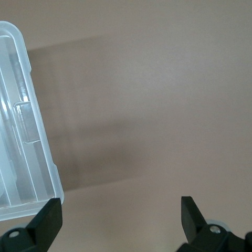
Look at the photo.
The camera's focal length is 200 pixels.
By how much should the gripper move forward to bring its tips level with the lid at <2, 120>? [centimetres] 30.8 centimetres
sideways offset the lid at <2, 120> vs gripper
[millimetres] 290 millimetres to the left
